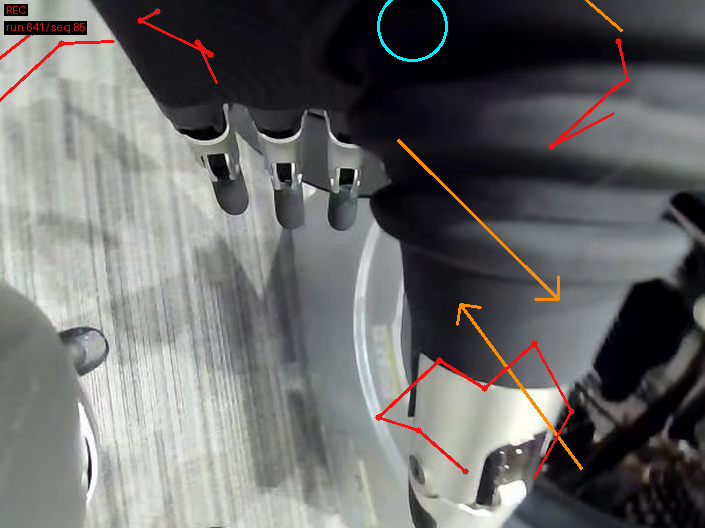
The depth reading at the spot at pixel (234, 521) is 54 cm.
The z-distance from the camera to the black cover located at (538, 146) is 5 cm.
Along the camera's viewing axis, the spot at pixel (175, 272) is 57 cm out.
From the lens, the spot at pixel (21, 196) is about 50 cm away.
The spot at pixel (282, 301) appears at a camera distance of 64 cm.
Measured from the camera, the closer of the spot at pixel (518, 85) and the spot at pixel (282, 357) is the spot at pixel (518, 85).
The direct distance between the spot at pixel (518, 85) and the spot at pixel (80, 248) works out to 63 cm.
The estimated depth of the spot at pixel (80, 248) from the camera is 52 cm.
